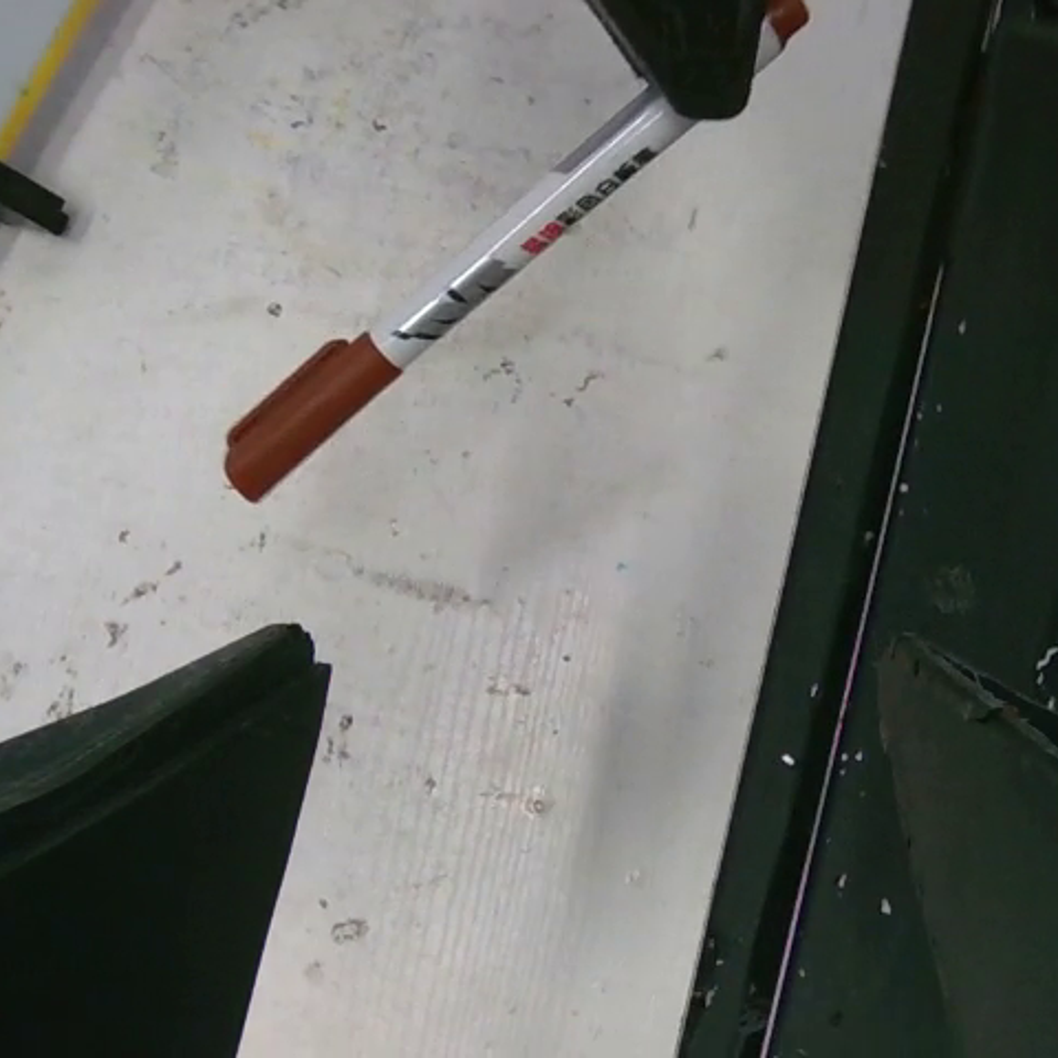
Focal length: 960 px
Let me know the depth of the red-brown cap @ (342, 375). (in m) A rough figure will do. 0.18 metres.
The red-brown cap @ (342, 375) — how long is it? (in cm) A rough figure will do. 4 centimetres.
